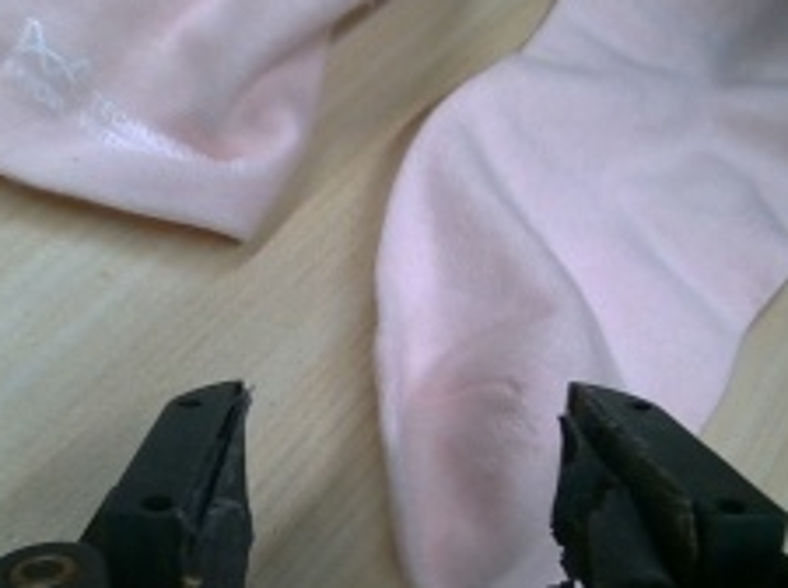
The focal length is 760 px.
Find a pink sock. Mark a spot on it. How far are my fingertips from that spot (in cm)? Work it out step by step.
Where the fingertips would meet: at (408, 449), depth ~ 11.2 cm
Pink sock: at (632, 173), depth ~ 16.6 cm
Forward = object depth - fingertip depth = 16.6 - 11.2 = 5.4 cm
Right of the fingertips ~ 5.4 cm
Down from the fingertips ~ -5.8 cm
Distance = sqrt(forward**2 + right**2 + down**2) = sqrt(5.4**2 + 5.4**2 + (-5.8)**2) = 9.6 cm
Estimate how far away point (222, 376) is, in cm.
13.0
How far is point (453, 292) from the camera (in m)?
0.130
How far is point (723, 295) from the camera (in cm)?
16.4
